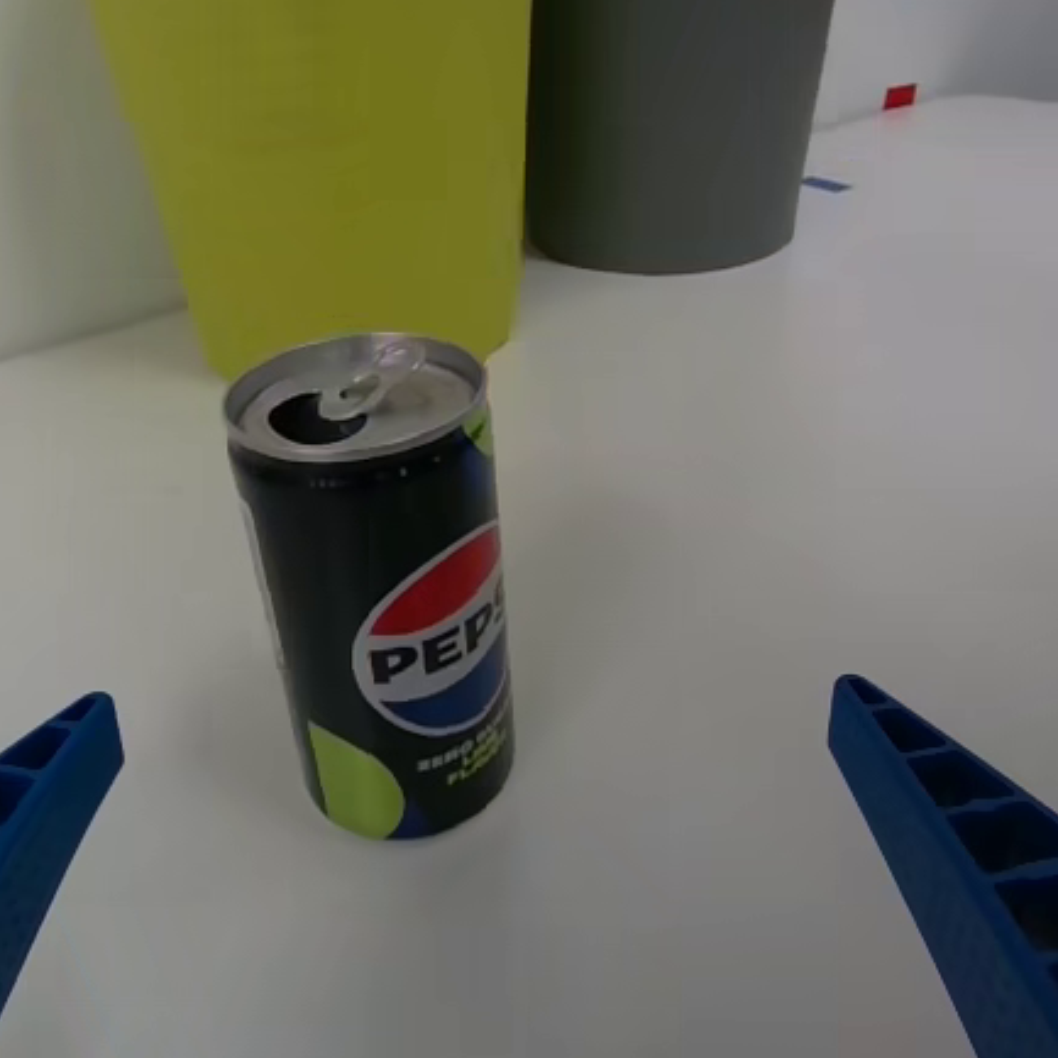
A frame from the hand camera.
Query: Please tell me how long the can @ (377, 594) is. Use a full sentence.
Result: The longest measurement of the can @ (377, 594) is around 113 mm.
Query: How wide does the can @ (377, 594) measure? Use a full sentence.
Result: The width across the can @ (377, 594) works out to 50 mm.
